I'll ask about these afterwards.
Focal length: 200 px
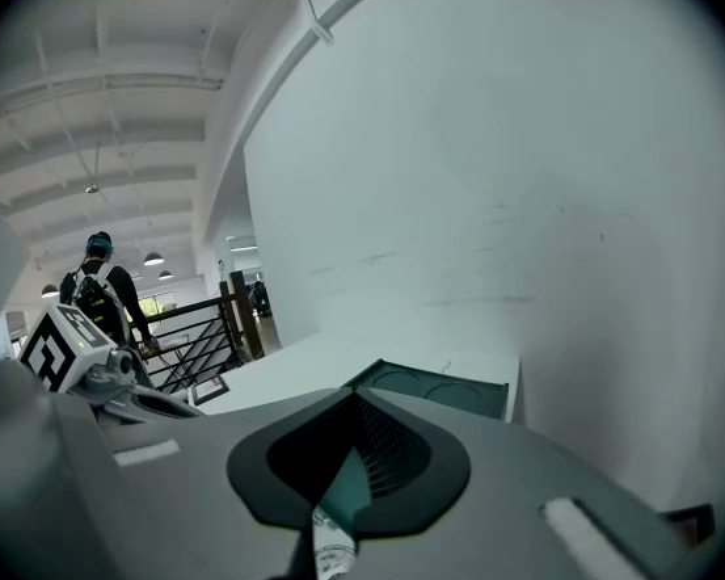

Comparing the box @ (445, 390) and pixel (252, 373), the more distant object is pixel (252, 373).
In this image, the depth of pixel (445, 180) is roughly 431 mm.
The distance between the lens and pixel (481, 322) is 446 mm.
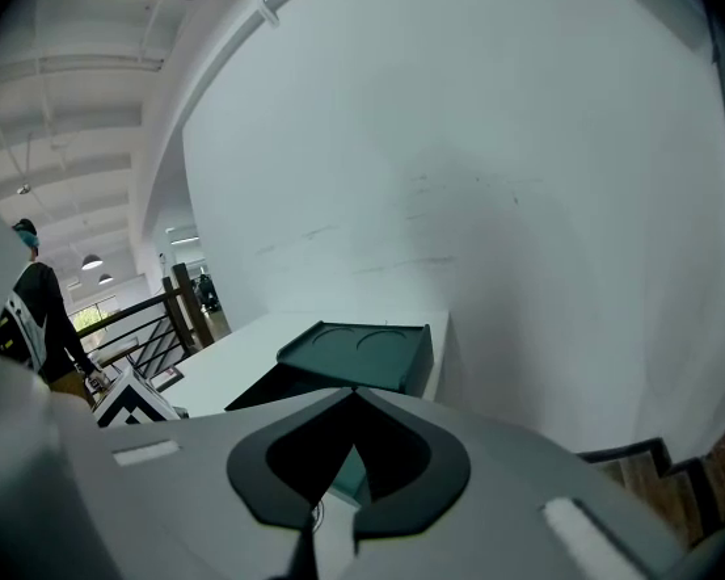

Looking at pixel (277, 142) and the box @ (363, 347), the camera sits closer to the box @ (363, 347).
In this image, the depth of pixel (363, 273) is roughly 602 mm.
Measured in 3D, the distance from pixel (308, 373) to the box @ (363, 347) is 100 mm.
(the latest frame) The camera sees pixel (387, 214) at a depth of 511 mm.
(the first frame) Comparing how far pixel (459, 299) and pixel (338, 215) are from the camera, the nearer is pixel (459, 299).
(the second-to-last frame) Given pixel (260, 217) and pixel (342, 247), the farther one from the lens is pixel (260, 217).
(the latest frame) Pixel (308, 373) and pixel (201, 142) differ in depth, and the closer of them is pixel (308, 373).
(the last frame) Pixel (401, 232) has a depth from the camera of 509 mm.
